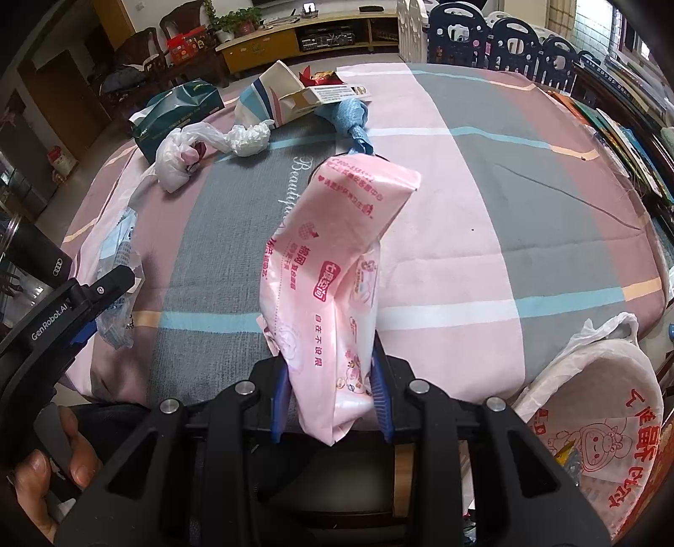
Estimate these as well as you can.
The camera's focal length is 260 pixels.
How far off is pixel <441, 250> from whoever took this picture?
18 centimetres.
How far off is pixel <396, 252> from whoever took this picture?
19 centimetres.
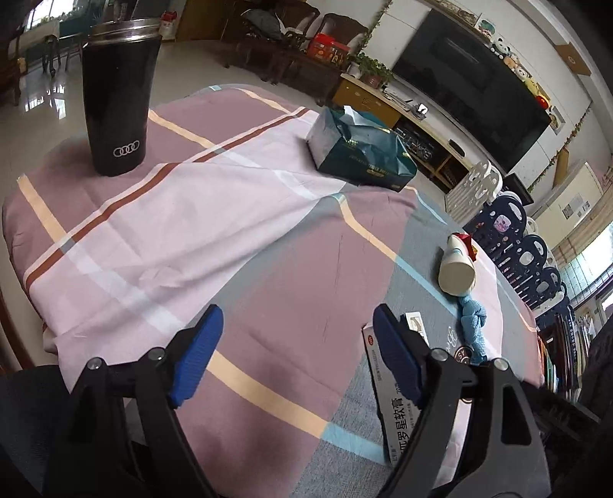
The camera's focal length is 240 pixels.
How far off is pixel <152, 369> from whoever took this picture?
6 centimetres.
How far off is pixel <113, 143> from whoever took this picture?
15 centimetres.
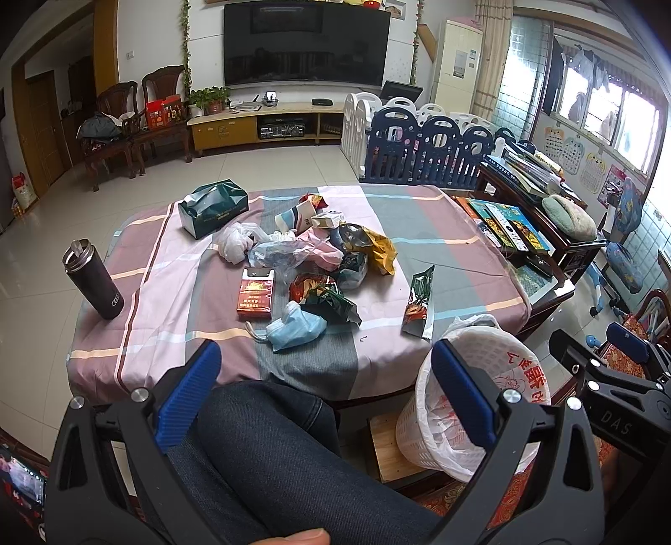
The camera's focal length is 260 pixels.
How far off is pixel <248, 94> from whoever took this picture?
217 centimetres.
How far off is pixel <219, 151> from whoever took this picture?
227 centimetres.
